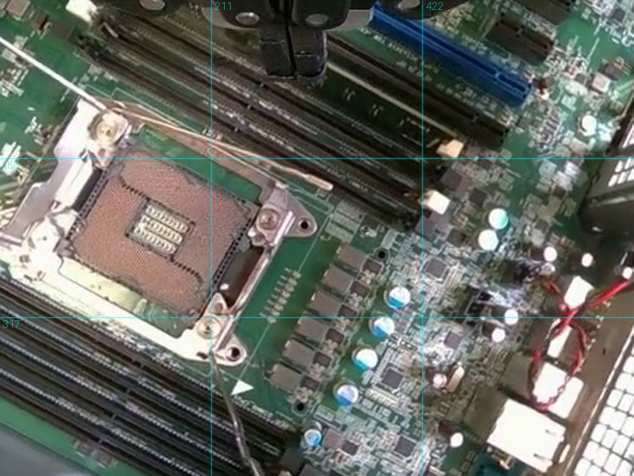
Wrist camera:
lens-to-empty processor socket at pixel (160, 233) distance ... 21.0 centimetres.
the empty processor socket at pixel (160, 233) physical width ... 5.8 centimetres.
